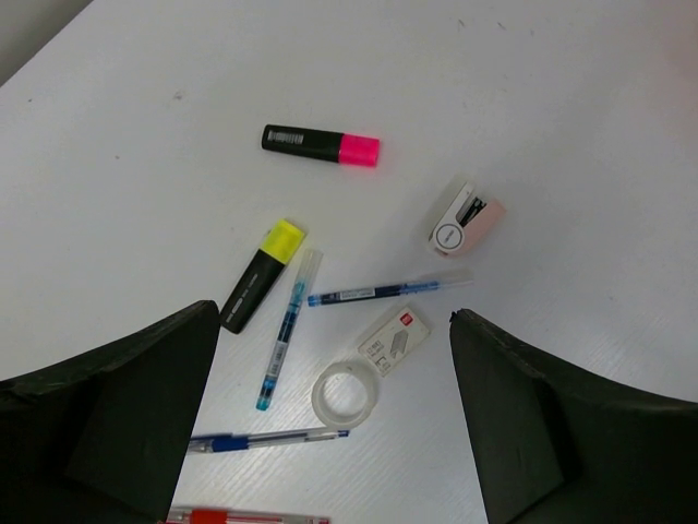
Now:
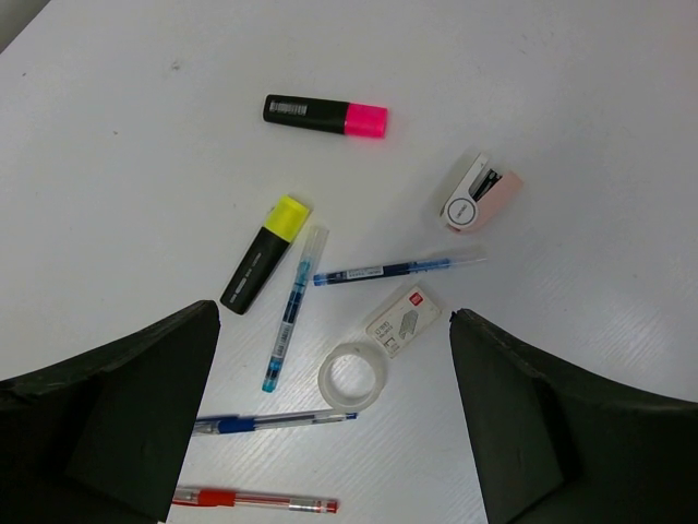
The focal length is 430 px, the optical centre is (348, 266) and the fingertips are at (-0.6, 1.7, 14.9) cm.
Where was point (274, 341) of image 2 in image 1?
[268, 360]
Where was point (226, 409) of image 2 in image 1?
[220, 428]
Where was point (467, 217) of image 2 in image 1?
[454, 242]
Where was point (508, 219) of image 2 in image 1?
[493, 244]
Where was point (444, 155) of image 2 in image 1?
[432, 183]
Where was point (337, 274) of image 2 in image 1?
[331, 295]
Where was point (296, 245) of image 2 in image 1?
[291, 267]
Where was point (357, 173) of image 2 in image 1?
[350, 199]
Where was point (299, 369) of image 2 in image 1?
[292, 388]
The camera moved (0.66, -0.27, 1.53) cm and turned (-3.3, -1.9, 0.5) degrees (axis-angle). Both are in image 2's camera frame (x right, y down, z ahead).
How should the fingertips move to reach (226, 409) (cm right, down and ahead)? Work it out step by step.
In image 1: (220, 428)
Lens distortion: small
Without the rotation = (220, 428) rotated by (3.3, 1.9, -0.5) degrees = (239, 400)
Disparity in x = 239 - 226 = 13 px
Pixels from centre = 239 - 348 = -109 px
Depth = (focal length * move right - pixels from centre * move ahead) / disparity = (430 * 0.66 - (-109) * 1.53) / 13 = (283.8 - (-166.77)) / 13 = 450.57 / 13 = 34.7 cm
Right of the camera ≈ -10.0 cm
Down from the camera ≈ 11.7 cm
Offset = (right, down, depth) - fingertips = (-10.0, 11.7, 34.7) - (-0.6, 1.7, 14.9) = (-9.4, 10.0, 19.8) cm
Would closing now pinch that exact spot? no
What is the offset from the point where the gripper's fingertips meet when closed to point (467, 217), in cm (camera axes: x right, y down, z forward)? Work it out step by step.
In image 1: (454, 242)
Lens distortion: small
Without the rotation = (454, 242) rotated by (3.3, 1.9, -0.5) degrees = (470, 216)
Disparity in x = 470 - 467 = 3 px, too small to triangulate
Depth ≈ 32.6 cm
Right of the camera = (x - centre x) * depth / focal length = (467 - 348) * 32.6 / 430 = 9.0 cm
Down from the camera = (y - centre y) * depth / focal length = (217 - 266) * 32.6 / 430 = -3.7 cm
Offset = (right, down, depth) - fingertips = (9.0, -3.7, 32.6) - (-0.6, 1.7, 14.9) = (9.6, -5.4, 17.7) cm
Would closing now pinch that exact spot? no
